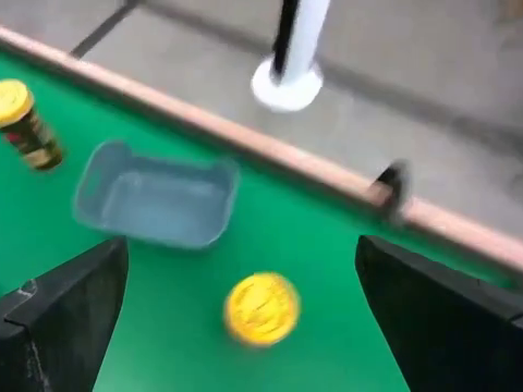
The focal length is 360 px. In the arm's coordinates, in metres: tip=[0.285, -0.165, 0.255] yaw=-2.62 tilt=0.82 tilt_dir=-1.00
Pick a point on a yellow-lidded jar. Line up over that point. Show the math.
Yellow-lidded jar: pixel (259, 308)
Spot straight below the gripper: (246, 320)
Error right in the image: about 0.011 m
Error up in the image: about 0.009 m
Image right, in the arm's axes = (cos(yaw), sin(yaw)) = (cos(-2.62), sin(-2.62)) = (-0.867, -0.498)
Image up, in the arm's axes = (-sin(yaw), cos(yaw)) = (0.498, -0.867)
Move = error right * image right + error up * image up = 0.011 * (-0.867, -0.498) + 0.009 * (0.498, -0.867) = (-0.005, -0.013) m
New position = tip + move = (0.285, -0.165) + (-0.005, -0.013) = (0.280, -0.178) m
Length of the move = sqrt((-0.005)^2 + (-0.013)^2) = 0.014 m
Lined up before the move (within 0.02 m)? 0.014 < 0.02, so yes
